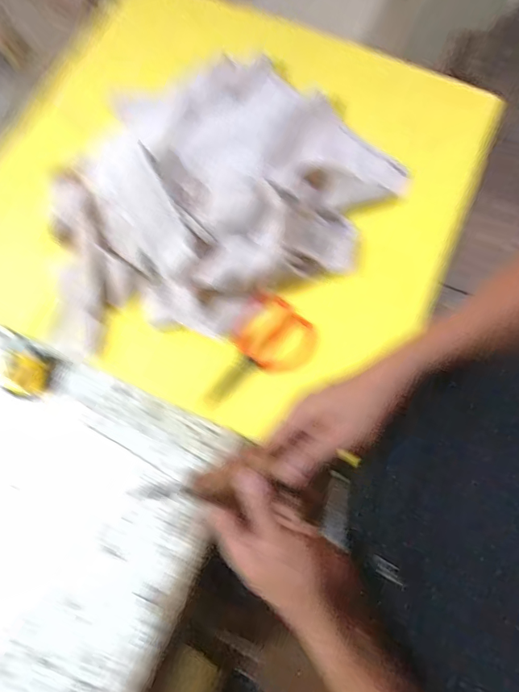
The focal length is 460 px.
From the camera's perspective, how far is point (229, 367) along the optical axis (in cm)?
64.3

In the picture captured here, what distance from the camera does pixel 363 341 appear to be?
33.08 inches

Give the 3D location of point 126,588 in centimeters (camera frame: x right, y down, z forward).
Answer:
(-18.0, 32.7, 62.1)

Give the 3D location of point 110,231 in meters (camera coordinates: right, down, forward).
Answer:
(-0.212, -0.163, 0.651)

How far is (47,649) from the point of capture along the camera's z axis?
1.983ft

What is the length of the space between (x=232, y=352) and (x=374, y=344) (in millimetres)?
307

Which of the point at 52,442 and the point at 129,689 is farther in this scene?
the point at 52,442

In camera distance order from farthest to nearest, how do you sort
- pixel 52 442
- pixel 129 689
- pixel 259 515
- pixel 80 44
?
pixel 80 44 > pixel 52 442 > pixel 129 689 > pixel 259 515

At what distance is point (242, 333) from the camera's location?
2.201ft

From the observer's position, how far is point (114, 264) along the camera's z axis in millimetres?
652

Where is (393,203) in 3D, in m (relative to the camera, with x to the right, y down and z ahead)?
(0.212, -0.225, 0.725)

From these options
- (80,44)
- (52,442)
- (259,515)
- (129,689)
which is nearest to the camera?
(259,515)

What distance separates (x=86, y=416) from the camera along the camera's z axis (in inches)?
27.45

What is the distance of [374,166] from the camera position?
2.509ft

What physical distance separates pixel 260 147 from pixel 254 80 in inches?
6.16

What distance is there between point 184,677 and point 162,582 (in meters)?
0.701

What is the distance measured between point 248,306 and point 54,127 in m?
0.521

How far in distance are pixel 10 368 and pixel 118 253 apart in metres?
0.248

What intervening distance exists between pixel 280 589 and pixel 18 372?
0.541 m

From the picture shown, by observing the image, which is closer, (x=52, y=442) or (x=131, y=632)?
(x=131, y=632)

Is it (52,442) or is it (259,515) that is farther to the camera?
(52,442)

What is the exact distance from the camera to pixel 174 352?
670 millimetres

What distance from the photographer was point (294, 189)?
67.7 centimetres
